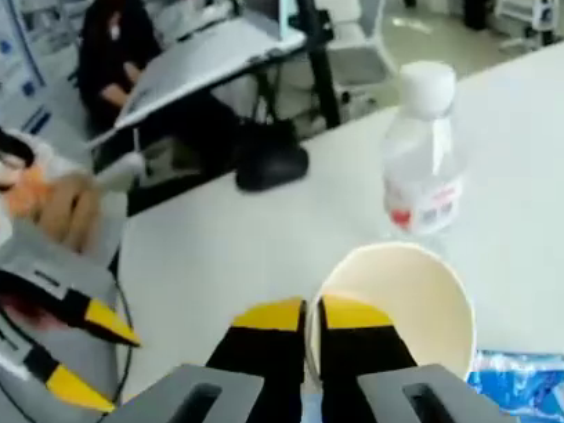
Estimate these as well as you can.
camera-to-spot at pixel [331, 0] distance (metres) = 1.388
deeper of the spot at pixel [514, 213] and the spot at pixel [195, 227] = spot at pixel [195, 227]
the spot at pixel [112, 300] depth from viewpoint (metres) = 0.308
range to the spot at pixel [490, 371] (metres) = 0.138
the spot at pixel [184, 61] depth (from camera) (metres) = 0.398
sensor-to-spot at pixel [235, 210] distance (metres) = 0.355
